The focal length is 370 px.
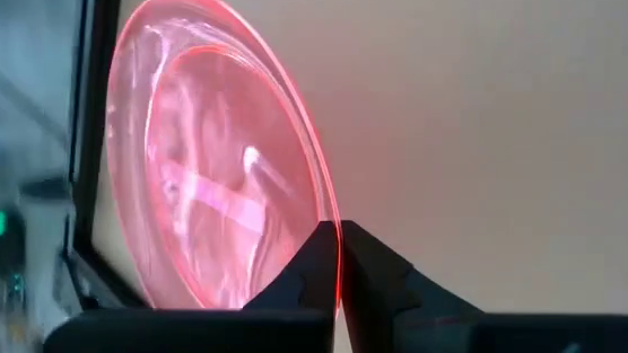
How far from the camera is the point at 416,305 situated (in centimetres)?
6.0

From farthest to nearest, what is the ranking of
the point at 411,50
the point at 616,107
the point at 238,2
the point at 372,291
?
the point at 238,2
the point at 411,50
the point at 616,107
the point at 372,291

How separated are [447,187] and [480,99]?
0.112ft

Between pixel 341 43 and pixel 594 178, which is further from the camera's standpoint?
pixel 341 43

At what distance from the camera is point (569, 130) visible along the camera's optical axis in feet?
0.384

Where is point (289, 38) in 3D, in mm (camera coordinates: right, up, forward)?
(-11, 61, 161)

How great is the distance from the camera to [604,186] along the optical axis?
0.116 m

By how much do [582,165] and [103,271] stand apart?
0.323 m

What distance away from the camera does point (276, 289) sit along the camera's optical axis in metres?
0.065

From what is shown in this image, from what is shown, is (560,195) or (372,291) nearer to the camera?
(372,291)

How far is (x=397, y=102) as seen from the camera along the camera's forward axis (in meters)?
0.143

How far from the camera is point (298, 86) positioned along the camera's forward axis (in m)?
0.164

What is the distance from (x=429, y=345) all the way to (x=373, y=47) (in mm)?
119

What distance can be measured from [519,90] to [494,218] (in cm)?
4.5

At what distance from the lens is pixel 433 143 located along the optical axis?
14.0cm

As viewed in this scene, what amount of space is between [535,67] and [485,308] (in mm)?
90

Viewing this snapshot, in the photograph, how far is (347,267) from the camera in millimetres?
88

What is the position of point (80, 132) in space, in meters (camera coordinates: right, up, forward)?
(-0.170, 0.032, 0.257)

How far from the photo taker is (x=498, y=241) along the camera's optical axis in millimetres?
135

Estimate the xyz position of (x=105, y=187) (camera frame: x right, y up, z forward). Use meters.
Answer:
(-0.160, -0.009, 0.274)

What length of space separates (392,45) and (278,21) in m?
0.054

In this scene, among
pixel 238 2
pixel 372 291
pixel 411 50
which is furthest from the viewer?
pixel 238 2

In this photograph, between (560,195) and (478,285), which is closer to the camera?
(560,195)
